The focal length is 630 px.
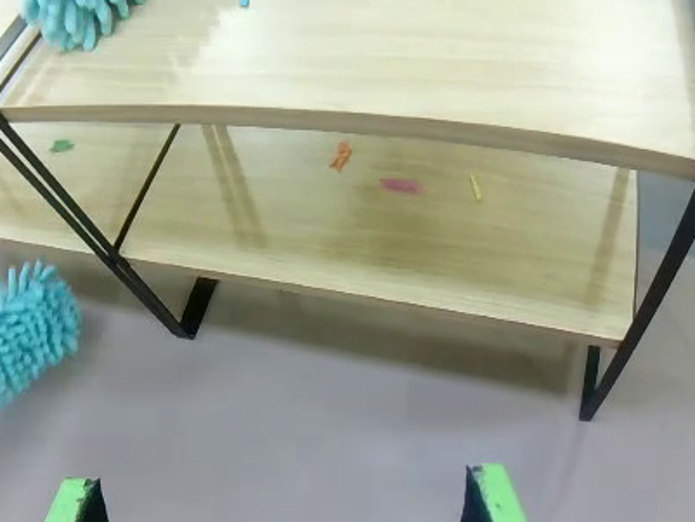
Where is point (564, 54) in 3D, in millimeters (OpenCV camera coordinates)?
(107, -101, 285)

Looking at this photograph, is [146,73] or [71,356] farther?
[71,356]

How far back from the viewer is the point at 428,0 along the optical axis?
319 millimetres

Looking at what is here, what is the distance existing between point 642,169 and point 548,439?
324 mm

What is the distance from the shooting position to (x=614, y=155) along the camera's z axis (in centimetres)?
25.9

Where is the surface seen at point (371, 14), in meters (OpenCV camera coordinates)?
(0.015, -0.131, 0.319)

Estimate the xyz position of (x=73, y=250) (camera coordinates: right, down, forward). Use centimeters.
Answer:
(-23.7, -1.2, 50.9)

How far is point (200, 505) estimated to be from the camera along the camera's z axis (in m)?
0.534

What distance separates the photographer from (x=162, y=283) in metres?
0.670

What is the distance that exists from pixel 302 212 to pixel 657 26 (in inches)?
11.42

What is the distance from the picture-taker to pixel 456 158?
0.482 meters

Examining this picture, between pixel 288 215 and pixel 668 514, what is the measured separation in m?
0.408

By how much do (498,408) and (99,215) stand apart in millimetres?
392

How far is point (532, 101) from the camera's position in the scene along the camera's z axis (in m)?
0.271

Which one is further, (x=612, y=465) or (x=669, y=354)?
(x=669, y=354)

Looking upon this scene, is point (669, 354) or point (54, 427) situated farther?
point (54, 427)

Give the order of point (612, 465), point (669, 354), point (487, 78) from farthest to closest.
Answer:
point (669, 354) > point (612, 465) > point (487, 78)

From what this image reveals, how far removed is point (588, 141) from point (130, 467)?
50.7cm

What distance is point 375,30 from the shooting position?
312 millimetres

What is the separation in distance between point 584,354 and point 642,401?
0.229ft

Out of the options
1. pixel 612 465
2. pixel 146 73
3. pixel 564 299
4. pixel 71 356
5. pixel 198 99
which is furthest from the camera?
pixel 71 356

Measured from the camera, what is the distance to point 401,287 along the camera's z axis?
1.423ft

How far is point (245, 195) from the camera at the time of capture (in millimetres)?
501
